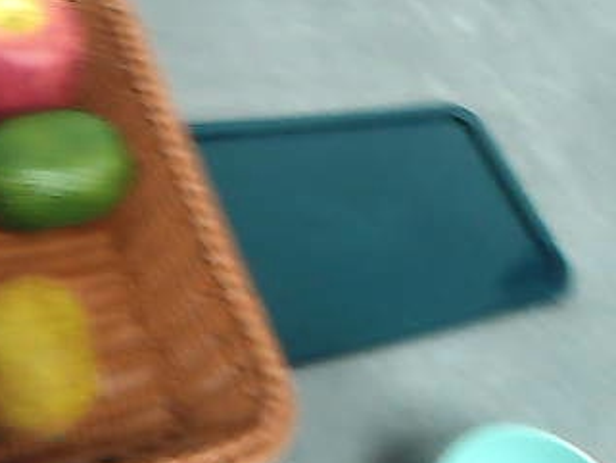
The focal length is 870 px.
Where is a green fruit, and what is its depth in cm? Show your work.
Pixel: (39, 171)
Endpoints: (32, 113), (47, 225)
Apparent size = √((47 - 32)² + (225 - 113)²) = 113 px
True size ≈ 5.2 cm
Distance from the camera = focal length · true size / apparent size = 870 · 5.2 / 113 = 40.0 cm
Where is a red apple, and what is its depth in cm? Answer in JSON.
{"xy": [4, 39], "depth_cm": 40.0}
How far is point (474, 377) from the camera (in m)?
0.499
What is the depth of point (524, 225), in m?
0.581
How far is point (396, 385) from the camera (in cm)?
47.6
